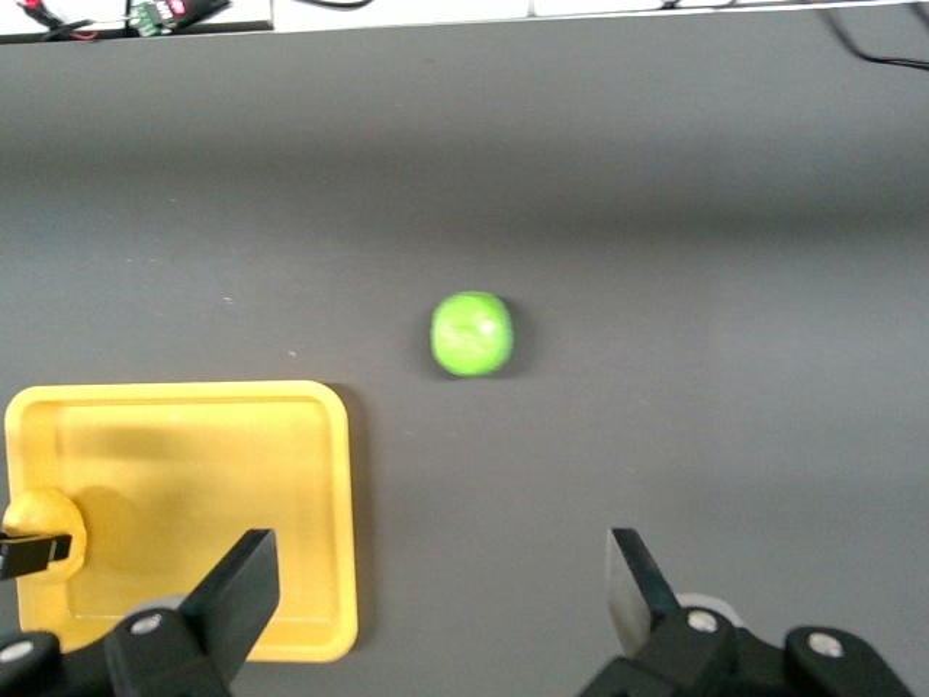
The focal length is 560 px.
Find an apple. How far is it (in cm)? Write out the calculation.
Location: (472, 334)
Opposite edges: (472, 291), (472, 376)
Size in the image = 376 - 291 = 85 px
Physical size: about 7.1 cm
Distance = focal length * physical size / size in the image = 560 * 7.1 / 85 = 46.8 cm
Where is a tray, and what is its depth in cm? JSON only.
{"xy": [327, 524], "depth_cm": 53.9}
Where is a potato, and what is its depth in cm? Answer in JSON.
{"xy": [42, 527], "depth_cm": 50.4}
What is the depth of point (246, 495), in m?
0.543
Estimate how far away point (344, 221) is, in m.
0.519
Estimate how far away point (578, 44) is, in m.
0.495
